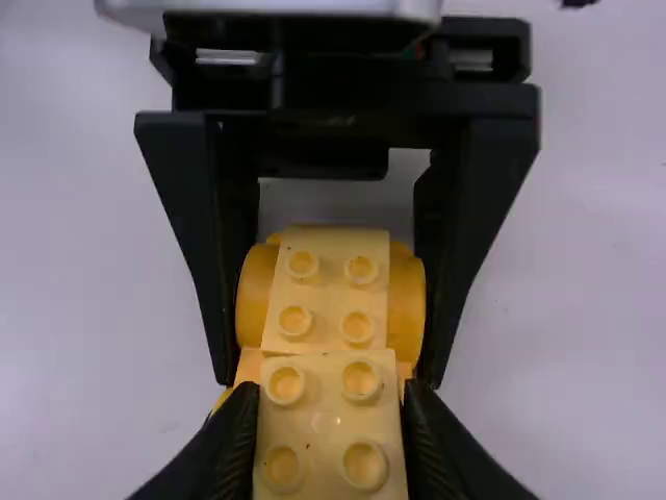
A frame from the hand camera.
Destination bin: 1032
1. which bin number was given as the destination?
1032
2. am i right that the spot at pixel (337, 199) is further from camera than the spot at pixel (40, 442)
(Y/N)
Y
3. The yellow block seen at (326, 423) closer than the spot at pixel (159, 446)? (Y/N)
Y
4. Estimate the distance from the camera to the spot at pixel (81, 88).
The spot at pixel (81, 88) sits about 217 millimetres away.
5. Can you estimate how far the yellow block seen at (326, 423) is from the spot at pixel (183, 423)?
Approximately 68 millimetres.
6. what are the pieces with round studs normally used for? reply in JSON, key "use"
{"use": "building toy models by clicking the pieces together"}
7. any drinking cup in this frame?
No, no cup
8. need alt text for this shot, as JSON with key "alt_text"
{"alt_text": "Yellow studded toy bricks between black gripper-like parts, over a pale surface"}
